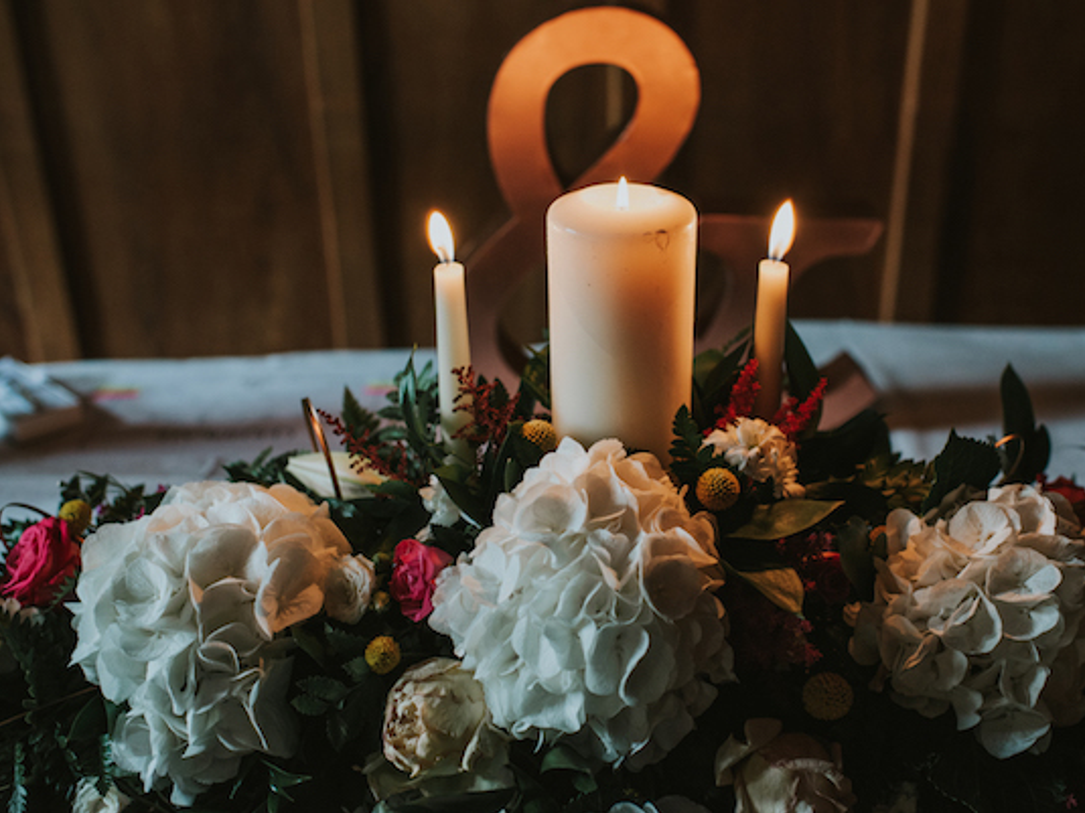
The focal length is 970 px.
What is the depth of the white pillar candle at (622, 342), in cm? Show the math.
Endpoints: (631, 183), (631, 449)
True size ≈ 14.0 cm
Size in pixels = 449 - 183 = 266 px
Depth = focal length × true size / size in pixels = 970 × 14.0 / 266 = 51.1 cm
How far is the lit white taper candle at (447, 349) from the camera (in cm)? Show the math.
Endpoints: (444, 216), (458, 455)
True size ≈ 13.7 cm
Size in pixels = √((458 - 444)² + (455 - 216)²) = 239 px
Depth = focal length × true size / size in pixels = 970 × 13.7 / 239 = 55.6 cm
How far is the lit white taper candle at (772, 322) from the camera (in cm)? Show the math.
Endpoints: (781, 204), (763, 419)
True size ≈ 12.5 cm
Size in pixels = √((781 - 763)² + (419 - 204)²) = 216 px
Depth = focal length × true size / size in pixels = 970 × 12.5 / 216 = 56.1 cm
